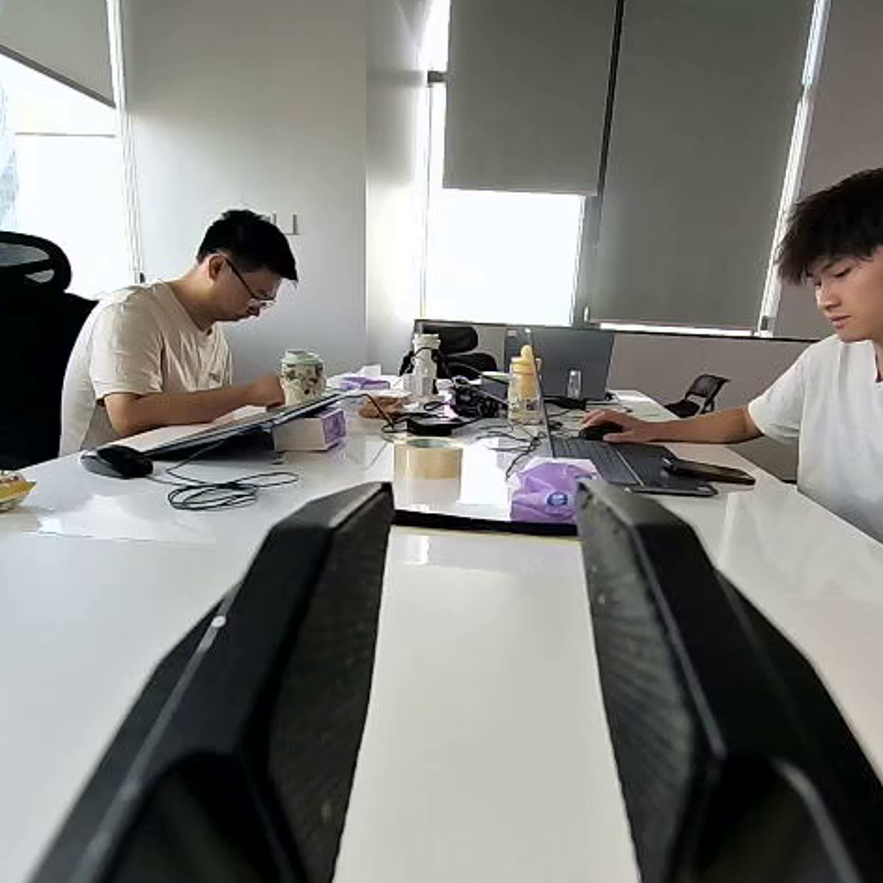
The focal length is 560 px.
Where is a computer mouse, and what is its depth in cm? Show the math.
Pixel: (114, 462)
Opposite edges: (81, 462), (152, 462)
Apparent span = 152 - 81 = 71 px
Real span ~ 9.9 cm
Depth = focal length * real span / apparent span = 560 * 9.9 / 71 = 78.1 cm
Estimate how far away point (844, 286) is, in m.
0.824
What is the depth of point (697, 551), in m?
0.070
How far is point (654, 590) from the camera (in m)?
0.065
